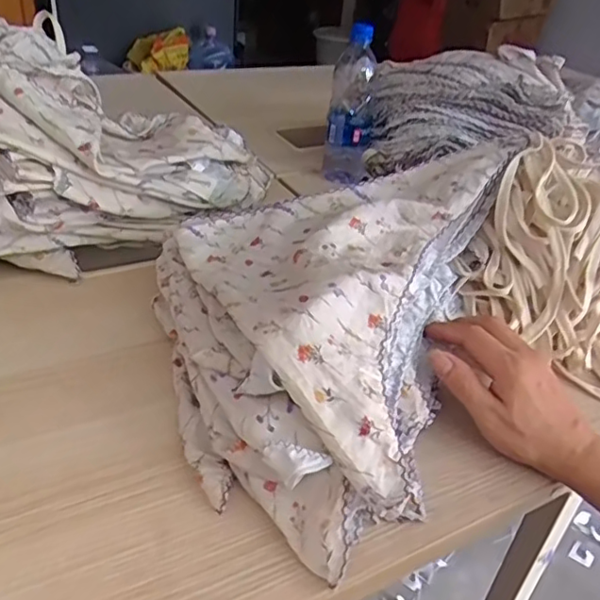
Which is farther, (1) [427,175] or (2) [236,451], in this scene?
(1) [427,175]

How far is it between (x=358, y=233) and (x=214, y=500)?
266mm

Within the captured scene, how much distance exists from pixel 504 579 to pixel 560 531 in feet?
0.379

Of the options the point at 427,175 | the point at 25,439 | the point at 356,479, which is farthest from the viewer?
the point at 427,175

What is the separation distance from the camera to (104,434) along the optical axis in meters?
0.462

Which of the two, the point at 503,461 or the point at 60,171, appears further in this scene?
the point at 60,171

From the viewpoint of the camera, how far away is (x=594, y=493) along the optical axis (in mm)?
437

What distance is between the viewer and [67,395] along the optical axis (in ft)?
1.616

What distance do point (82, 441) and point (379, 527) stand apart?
229 mm

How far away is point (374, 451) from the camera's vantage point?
38.8cm

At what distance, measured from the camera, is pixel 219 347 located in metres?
0.459

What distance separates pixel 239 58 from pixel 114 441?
256.5 centimetres

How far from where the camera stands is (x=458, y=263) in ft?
1.943

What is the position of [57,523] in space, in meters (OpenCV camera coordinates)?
(-0.158, 0.145, 0.392)

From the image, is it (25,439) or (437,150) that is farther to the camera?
(437,150)

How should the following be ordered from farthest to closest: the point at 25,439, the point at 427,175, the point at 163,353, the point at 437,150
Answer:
the point at 437,150 > the point at 427,175 > the point at 163,353 > the point at 25,439

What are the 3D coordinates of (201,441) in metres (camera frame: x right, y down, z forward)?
(-0.072, 0.104, 0.441)

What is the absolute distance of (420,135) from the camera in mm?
802

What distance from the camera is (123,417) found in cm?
47.5

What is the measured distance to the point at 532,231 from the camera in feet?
1.930

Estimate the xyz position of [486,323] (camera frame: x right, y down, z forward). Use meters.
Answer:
(0.154, 0.019, 0.497)

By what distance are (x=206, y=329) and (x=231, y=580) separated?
0.614 feet

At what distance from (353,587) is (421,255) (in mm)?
290
